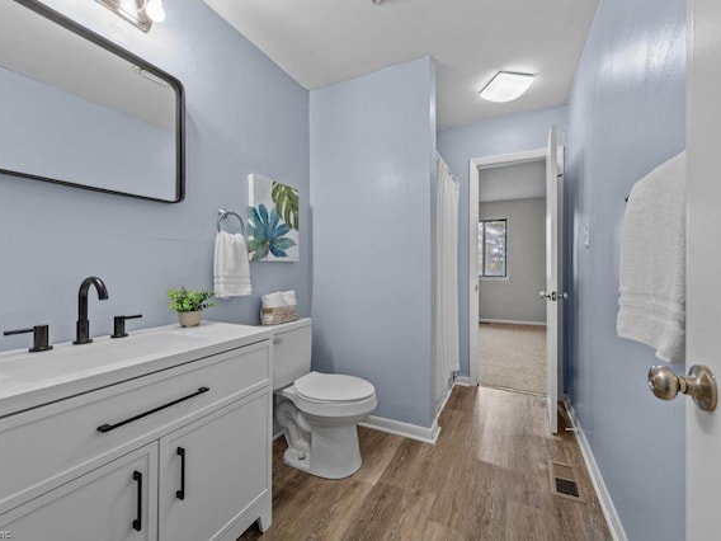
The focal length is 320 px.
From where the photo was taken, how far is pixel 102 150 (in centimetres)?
129

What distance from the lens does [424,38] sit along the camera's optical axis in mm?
1925

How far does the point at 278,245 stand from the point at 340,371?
1005 mm

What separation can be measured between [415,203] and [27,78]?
1.78m

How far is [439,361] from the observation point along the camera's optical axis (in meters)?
2.31

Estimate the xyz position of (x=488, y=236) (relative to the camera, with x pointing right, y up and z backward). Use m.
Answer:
(2.57, 0.67, -6.39)

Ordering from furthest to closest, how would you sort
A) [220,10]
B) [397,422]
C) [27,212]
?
[397,422] > [220,10] > [27,212]

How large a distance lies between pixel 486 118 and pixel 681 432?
275 cm

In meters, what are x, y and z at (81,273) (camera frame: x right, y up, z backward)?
(-1.03, -0.01, -1.24)

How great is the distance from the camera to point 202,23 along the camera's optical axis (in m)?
1.69

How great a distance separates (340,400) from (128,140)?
150 centimetres

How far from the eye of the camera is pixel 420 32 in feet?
6.15

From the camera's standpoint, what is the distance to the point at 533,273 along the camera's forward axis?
5966 mm

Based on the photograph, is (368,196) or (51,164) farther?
(368,196)

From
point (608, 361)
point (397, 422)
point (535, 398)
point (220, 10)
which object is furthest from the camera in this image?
point (535, 398)

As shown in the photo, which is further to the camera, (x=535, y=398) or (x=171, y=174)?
(x=535, y=398)

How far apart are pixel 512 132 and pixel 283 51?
1979mm

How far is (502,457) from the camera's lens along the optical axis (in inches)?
72.6

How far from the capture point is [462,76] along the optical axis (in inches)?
90.2

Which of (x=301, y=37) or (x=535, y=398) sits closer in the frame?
(x=301, y=37)

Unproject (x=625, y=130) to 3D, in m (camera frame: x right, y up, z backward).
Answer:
(1.05, 0.55, -1.24)

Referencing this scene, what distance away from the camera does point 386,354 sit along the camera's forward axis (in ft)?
7.25

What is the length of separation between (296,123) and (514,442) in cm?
259
